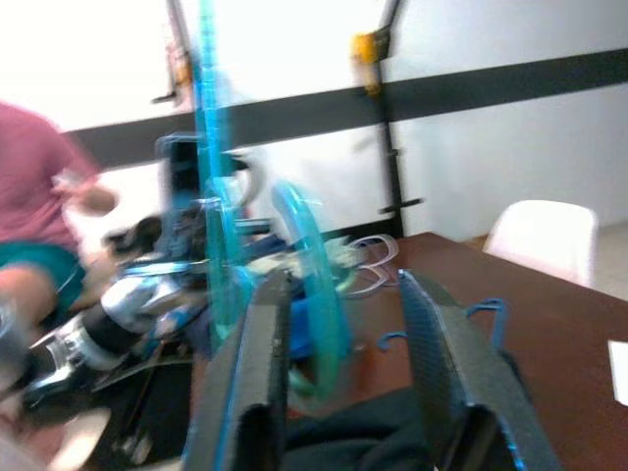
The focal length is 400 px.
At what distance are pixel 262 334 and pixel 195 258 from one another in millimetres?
267

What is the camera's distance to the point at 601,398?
0.460 meters

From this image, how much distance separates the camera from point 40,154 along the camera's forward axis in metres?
1.074

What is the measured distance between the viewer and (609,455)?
0.387m

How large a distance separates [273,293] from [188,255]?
0.258 meters

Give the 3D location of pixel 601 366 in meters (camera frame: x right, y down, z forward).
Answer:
(0.378, 0.185, 0.514)

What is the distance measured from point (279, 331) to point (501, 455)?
4.3 cm

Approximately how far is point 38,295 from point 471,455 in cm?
110.8

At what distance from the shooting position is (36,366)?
38.7 centimetres

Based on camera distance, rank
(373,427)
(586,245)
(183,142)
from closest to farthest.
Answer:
(183,142) < (373,427) < (586,245)

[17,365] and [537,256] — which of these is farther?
[537,256]

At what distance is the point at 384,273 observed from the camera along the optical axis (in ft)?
2.984

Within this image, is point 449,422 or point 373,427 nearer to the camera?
point 449,422

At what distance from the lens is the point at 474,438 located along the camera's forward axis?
0.218 feet

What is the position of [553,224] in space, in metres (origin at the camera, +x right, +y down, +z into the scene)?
(0.576, -0.003, 0.939)

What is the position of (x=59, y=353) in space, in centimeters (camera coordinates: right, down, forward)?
(-24.6, 12.5, 38.3)

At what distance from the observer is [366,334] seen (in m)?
0.679

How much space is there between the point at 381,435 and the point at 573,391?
0.251 meters

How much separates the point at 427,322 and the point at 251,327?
0.038 metres

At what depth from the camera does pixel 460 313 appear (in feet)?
0.277

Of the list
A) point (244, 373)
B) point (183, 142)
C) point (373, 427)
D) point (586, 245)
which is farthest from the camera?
point (586, 245)

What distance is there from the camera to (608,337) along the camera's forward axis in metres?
0.566

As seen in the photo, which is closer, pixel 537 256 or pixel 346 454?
pixel 346 454
